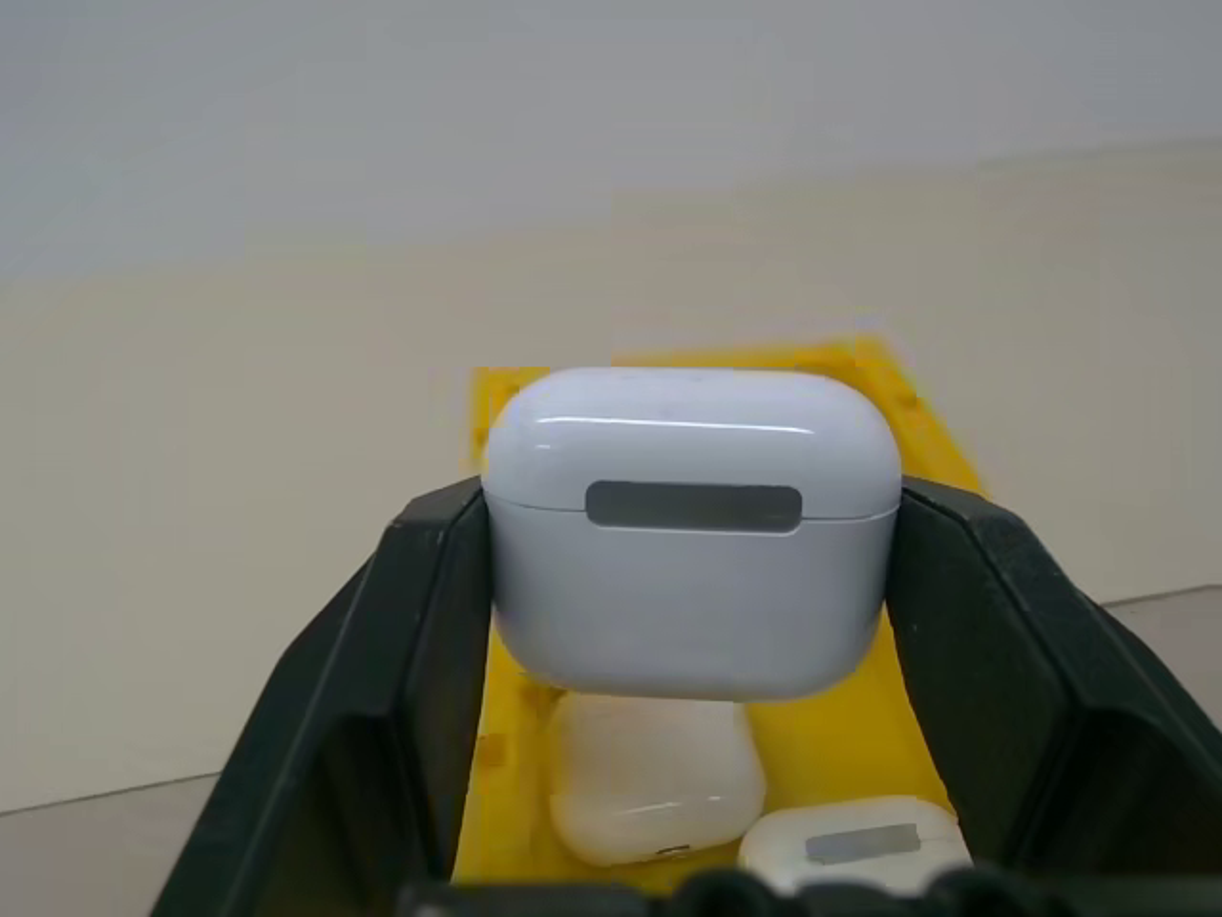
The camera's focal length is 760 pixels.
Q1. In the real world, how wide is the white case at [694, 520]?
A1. 4.5 cm

